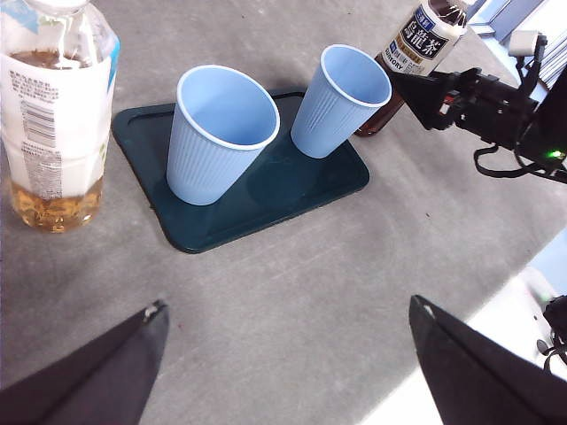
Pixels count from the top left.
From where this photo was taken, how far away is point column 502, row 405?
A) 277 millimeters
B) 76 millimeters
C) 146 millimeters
B) 76 millimeters
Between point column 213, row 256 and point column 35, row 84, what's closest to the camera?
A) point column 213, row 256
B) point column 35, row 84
B) point column 35, row 84
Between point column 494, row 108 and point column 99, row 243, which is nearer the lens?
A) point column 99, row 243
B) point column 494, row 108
A) point column 99, row 243
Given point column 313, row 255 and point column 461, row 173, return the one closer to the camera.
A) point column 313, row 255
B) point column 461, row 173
A) point column 313, row 255
